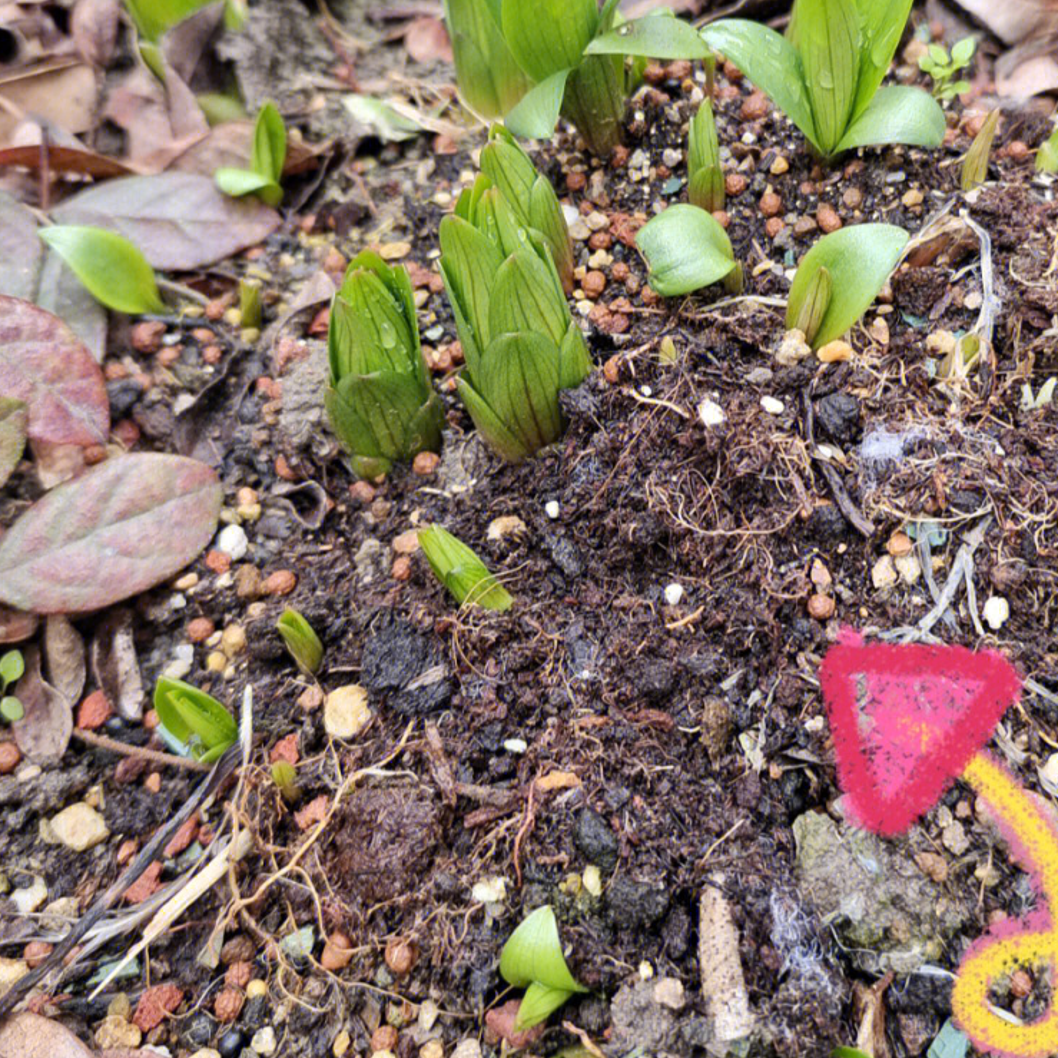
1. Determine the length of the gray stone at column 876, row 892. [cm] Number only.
3.8
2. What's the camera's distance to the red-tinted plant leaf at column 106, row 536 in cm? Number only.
42.7
